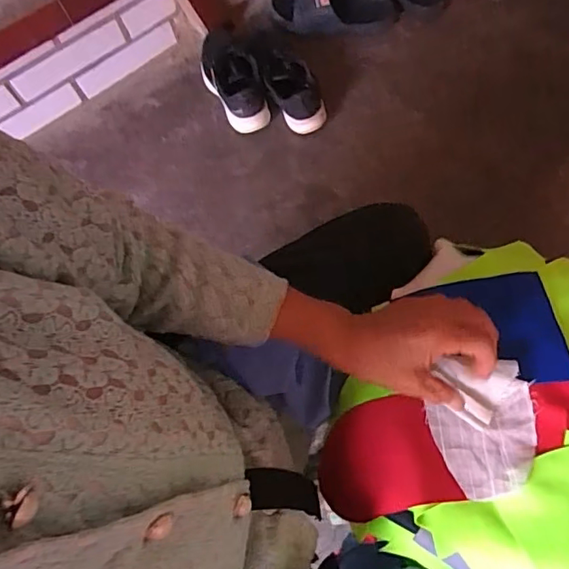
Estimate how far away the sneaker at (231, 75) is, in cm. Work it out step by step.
Edge pixels: (215, 29), (251, 133)
True span parallel to the image plane ≈ 22.8 cm
Apparent span = sqrt((251 - 215)^2 + (133 - 29)^2) = 110 px
Focal length ≈ 530 px
Depth = focal length * true span / apparent span = 530 * 22.8 / 110 = 109.9 cm
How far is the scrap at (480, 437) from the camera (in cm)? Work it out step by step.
Edge pixels: (498, 360), (498, 496)
True span parallel to the image plane ≈ 11.8 cm
Apparent span = 496 - 360 = 136 px
Depth = focal length * true span / apparent span = 530 * 11.8 / 136 = 46.0 cm
